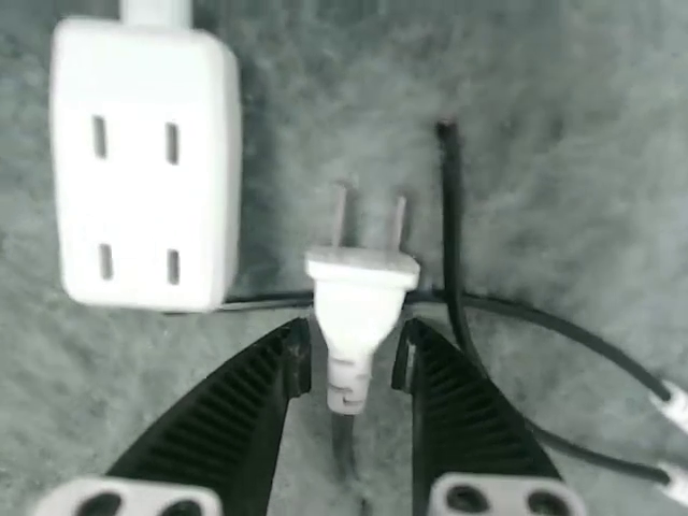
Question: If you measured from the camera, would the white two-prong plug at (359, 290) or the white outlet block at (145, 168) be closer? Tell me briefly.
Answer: The white outlet block is closer.

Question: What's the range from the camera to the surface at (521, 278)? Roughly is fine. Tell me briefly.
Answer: The camera is 5 inches from the surface at (521, 278).

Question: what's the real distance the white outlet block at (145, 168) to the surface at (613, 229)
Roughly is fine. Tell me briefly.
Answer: The distance is about 4 inches.

